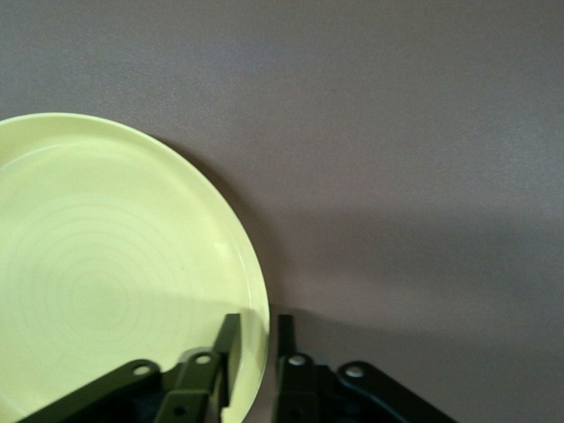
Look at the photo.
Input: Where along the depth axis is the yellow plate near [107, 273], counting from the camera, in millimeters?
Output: About 167 millimeters
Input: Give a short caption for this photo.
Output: Gripper at a plate's rim
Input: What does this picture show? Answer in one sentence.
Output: A black two-fingered gripper is at the edge of a pale yellow-green plate lying on a plain grey surface.
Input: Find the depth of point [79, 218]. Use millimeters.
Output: About 164 millimeters
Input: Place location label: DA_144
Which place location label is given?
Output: DA_144
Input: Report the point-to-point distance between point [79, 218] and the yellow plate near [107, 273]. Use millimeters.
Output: About 30 millimeters
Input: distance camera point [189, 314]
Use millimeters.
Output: About 164 millimeters
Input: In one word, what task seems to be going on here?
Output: Grasping
